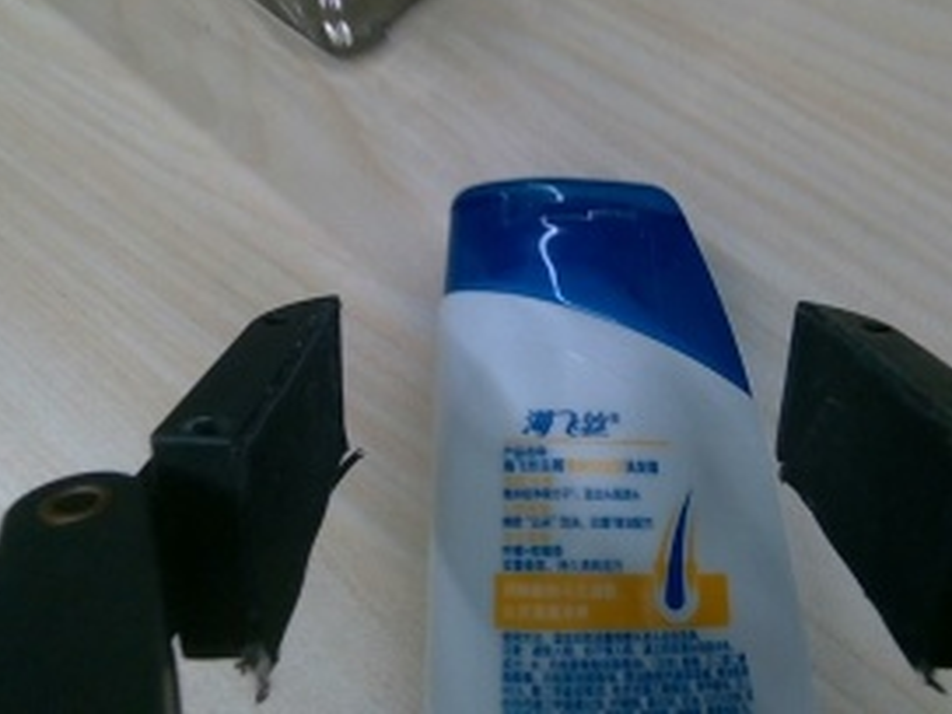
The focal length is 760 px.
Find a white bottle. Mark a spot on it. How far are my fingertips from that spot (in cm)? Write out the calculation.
Where the fingertips would meet: at (548, 352), depth ≈ 11.2 cm
White bottle: at (617, 607), depth ≈ 10.4 cm
Forward = object depth − fingertip depth = 10.4 − 11.2 = -0.8 cm
Right of the fingertips ≈ 0.9 cm
Down from the fingertips ≈ 3.4 cm
Straight-line distance = √(forward² + right² + down²) = √((-0.8)² + 0.9² + 3.4²) = 3.6 cm
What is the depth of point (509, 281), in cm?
12.3
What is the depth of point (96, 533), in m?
0.06
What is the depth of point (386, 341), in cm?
15.5
